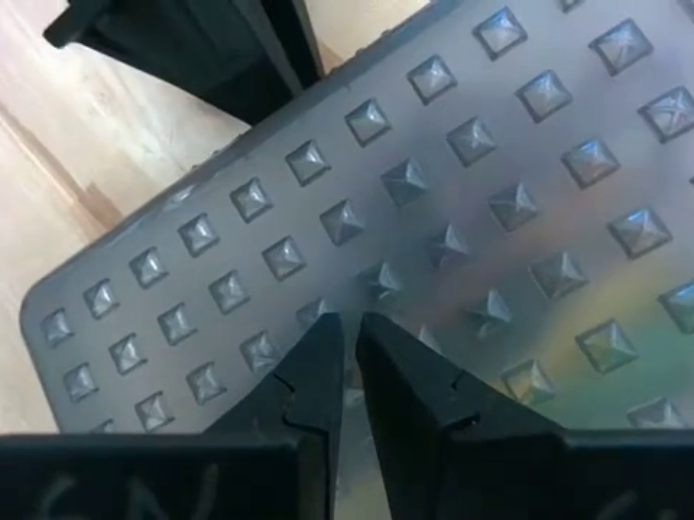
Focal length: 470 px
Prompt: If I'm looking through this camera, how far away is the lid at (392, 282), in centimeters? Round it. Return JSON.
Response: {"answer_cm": 12}

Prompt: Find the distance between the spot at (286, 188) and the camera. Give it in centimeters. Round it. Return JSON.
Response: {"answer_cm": 13}

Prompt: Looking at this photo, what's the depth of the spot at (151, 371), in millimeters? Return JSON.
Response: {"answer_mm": 134}

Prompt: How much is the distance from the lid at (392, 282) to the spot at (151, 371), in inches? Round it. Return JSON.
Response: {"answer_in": 3}

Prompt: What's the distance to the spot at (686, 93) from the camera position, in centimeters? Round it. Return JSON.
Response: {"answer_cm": 11}

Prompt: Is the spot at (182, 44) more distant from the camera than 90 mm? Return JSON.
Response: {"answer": true}

